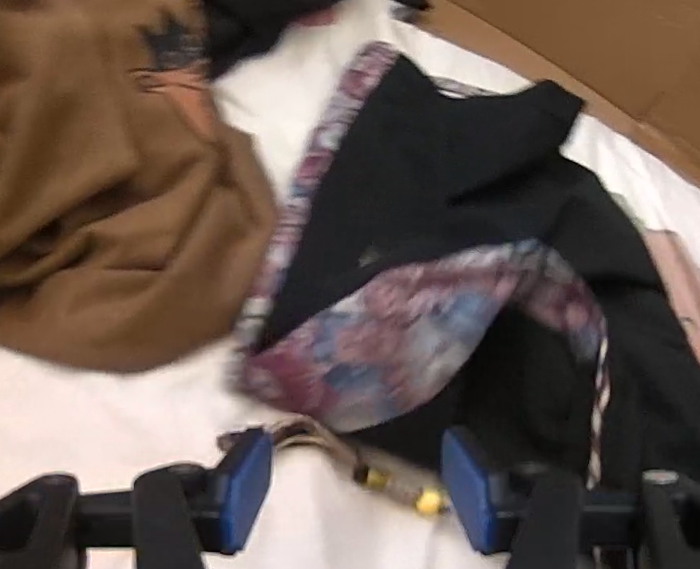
Depth reading at pixel [229, 418], in cm? Reply in plain English. Answer: Estimated at 25.2 centimeters.
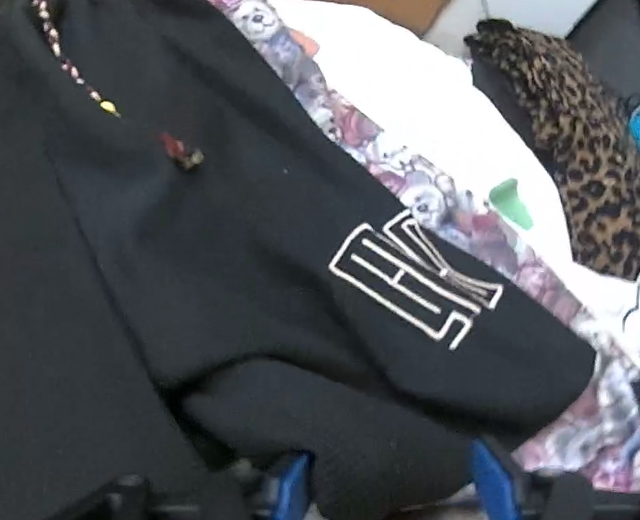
Depth reading at pixel [398, 1], in cm? Reply in plain English. Answer: Estimated at 51.1 centimeters.
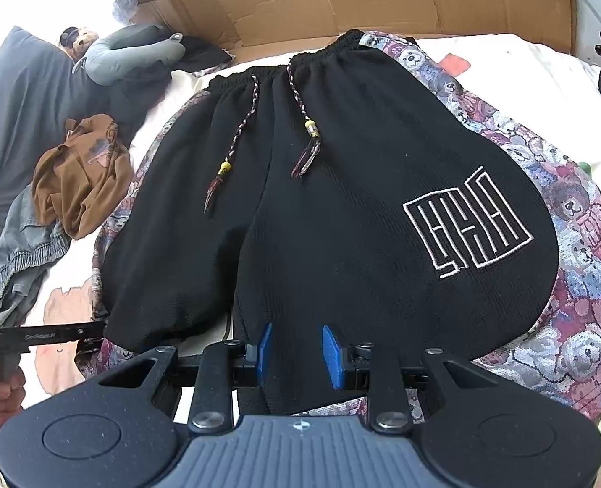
Depth reading at pixel [240, 217], in cm? Reply in plain English. Answer: Estimated at 30.7 centimeters.
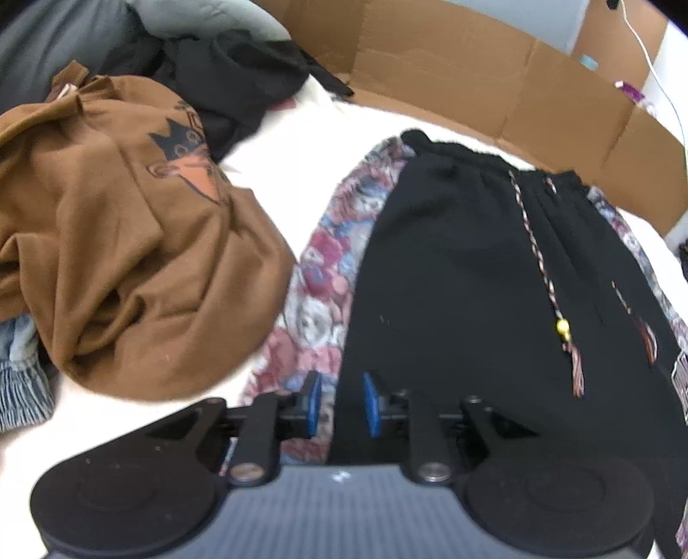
Depth reading at pixel [405, 175], in cm? Reply in plain English. Answer: Estimated at 23.9 centimeters.
